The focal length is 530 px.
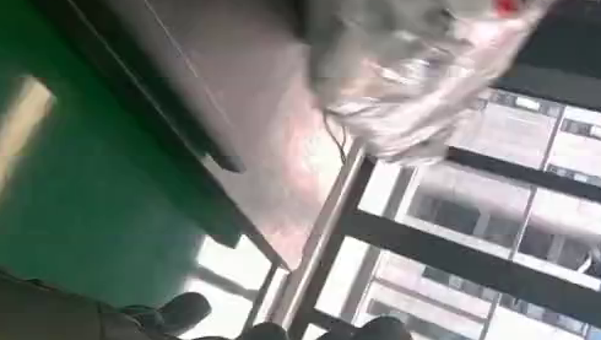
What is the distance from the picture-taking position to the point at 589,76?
402mm

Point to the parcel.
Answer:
(439,11)

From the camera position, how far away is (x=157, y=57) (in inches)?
13.75

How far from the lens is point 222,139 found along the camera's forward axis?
44.7 centimetres

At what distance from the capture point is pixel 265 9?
0.444m

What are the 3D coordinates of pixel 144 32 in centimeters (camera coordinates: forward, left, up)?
(33.1, 9.8, 8.6)

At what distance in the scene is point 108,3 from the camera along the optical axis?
308 millimetres

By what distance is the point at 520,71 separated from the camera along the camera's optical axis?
0.427 meters

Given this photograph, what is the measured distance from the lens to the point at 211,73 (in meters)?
0.403

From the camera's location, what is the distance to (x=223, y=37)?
1.324ft
